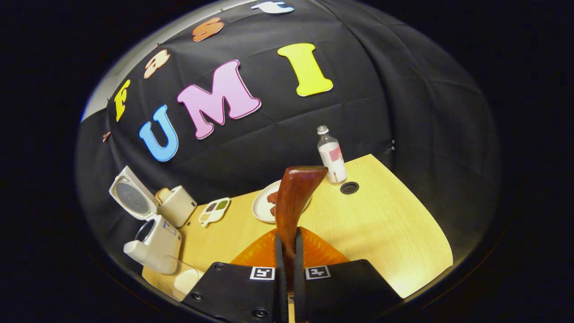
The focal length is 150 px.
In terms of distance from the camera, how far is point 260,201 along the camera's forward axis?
48.2 centimetres

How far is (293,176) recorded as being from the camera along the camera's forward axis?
100mm

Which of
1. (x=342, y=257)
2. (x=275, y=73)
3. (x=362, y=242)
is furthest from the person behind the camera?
(x=275, y=73)

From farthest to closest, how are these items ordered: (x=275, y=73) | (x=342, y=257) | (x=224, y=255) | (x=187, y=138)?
(x=187, y=138), (x=275, y=73), (x=224, y=255), (x=342, y=257)

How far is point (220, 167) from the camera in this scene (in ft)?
2.136

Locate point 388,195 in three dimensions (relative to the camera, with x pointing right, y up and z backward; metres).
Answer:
(0.246, -0.086, -0.281)

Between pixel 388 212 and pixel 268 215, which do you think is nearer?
pixel 388 212

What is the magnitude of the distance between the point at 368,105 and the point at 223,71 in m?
0.663

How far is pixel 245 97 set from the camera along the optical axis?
1.678 feet

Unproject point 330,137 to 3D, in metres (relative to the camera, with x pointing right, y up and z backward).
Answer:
(0.114, 0.079, -0.361)

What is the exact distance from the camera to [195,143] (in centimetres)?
59.5

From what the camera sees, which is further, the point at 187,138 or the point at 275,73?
the point at 187,138

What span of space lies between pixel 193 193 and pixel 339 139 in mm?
880

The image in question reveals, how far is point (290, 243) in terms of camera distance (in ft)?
0.350

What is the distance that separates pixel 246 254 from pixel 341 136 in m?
0.609

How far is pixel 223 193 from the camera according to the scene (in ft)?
2.375

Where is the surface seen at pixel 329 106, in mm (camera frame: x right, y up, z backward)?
(173, 268, -533)

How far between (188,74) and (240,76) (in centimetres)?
29.7

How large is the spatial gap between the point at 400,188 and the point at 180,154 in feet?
3.078

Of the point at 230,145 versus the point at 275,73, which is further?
the point at 230,145

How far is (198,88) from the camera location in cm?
47.5

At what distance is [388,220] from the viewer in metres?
0.225

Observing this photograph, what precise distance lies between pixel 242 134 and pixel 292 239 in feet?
1.822
